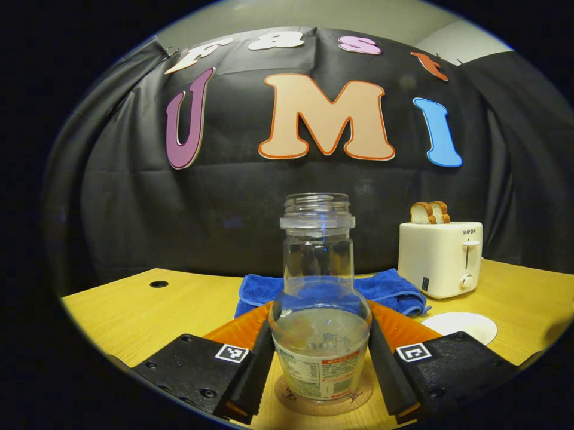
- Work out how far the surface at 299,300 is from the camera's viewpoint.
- ~0.092 m
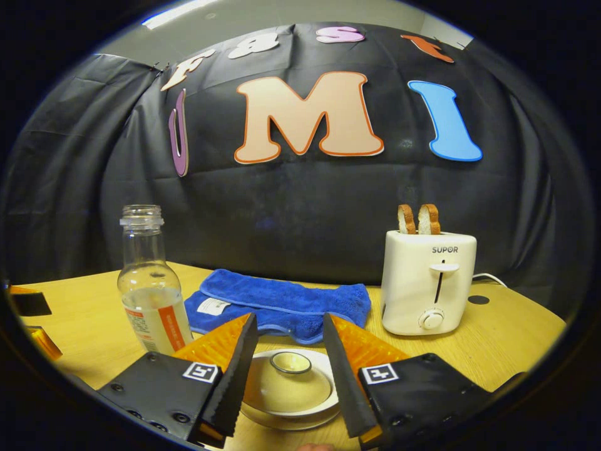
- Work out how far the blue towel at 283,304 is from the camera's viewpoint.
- ~0.311 m
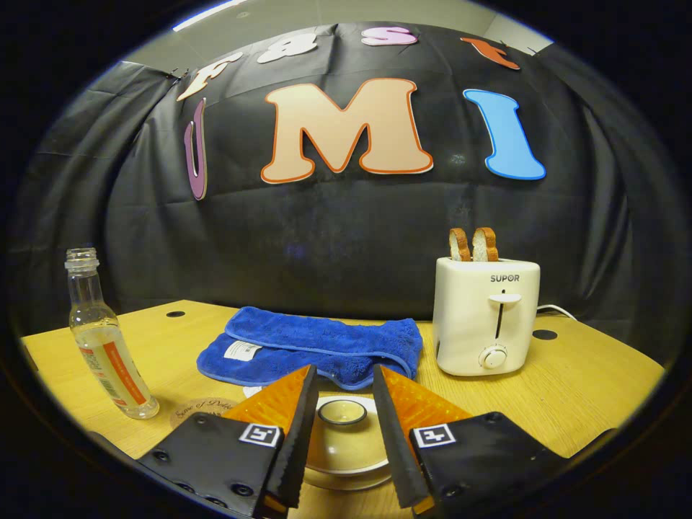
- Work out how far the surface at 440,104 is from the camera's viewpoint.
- ~0.395 m
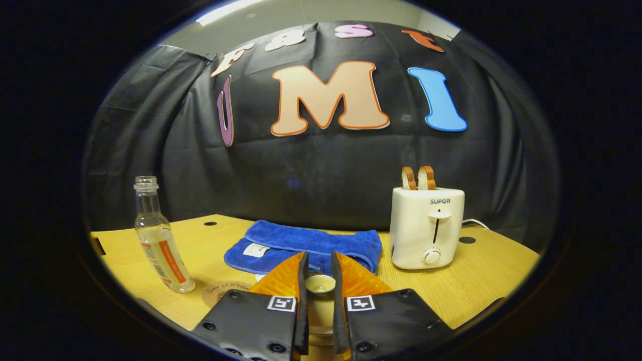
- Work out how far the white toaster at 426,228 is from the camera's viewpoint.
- ~0.219 m
